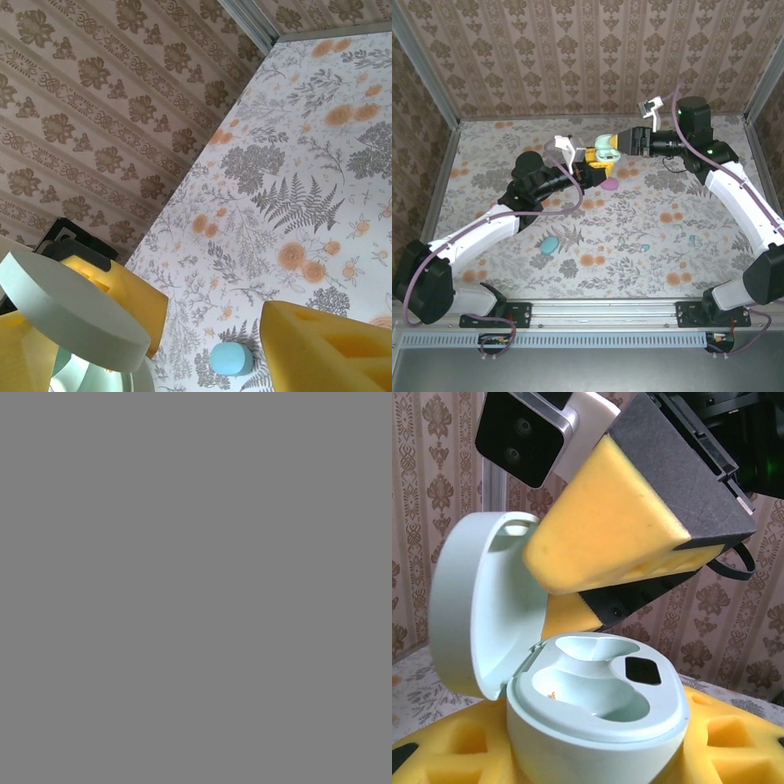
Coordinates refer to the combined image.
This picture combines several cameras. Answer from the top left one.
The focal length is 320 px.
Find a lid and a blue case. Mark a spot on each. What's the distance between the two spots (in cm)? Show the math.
Lid: pixel (73, 314), depth ≈ 7.0 cm
Blue case: pixel (231, 357), depth ≈ 42.5 cm
Difference across the image ≈ 22.6 cm
Depth difference = 42.5 - 7.0 = 35.5 cm
Straight-line distance = √(difference across the image² + depth difference²) = √(22.6² + 35.5²) = 42.1 cm
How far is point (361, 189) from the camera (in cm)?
42.0
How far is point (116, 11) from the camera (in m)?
0.653
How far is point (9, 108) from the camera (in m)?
0.644
